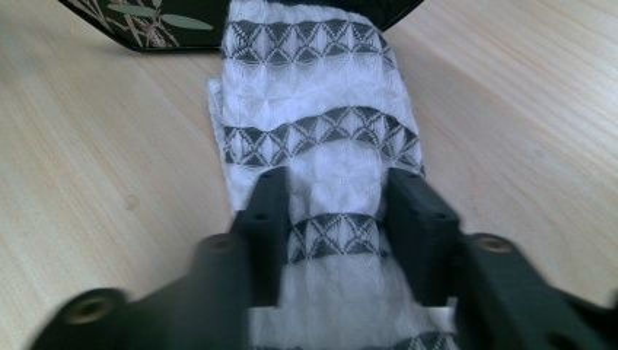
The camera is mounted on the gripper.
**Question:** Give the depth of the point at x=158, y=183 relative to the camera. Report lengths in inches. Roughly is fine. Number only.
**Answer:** 5

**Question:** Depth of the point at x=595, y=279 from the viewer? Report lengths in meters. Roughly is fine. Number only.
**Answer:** 0.11

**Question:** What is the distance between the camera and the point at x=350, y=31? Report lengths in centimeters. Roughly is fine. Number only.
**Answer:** 10

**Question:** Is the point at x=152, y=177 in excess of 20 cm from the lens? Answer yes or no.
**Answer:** No.

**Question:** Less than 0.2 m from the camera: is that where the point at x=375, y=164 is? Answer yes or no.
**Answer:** Yes.

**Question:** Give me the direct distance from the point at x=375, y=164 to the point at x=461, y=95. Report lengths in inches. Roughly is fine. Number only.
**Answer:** 3

